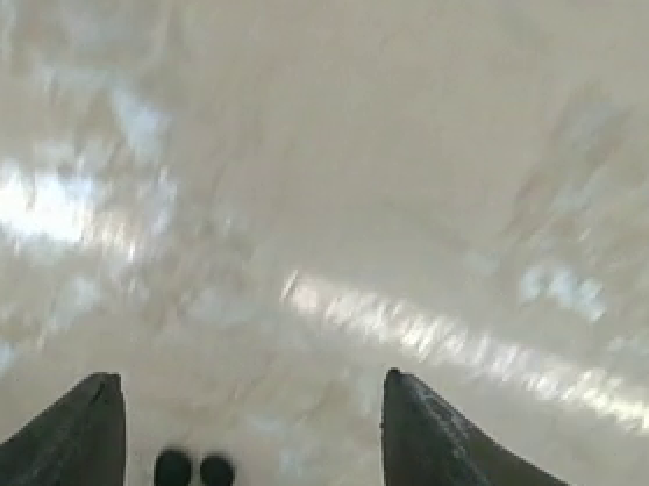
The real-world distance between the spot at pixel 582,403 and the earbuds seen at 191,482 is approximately 13cm.
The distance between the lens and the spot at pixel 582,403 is 31cm.
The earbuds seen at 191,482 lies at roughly 30cm from the camera.
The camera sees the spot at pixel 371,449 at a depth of 31cm.
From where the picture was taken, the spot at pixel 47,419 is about 12cm away.
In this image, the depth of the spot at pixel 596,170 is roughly 33cm.
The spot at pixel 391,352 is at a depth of 32cm.
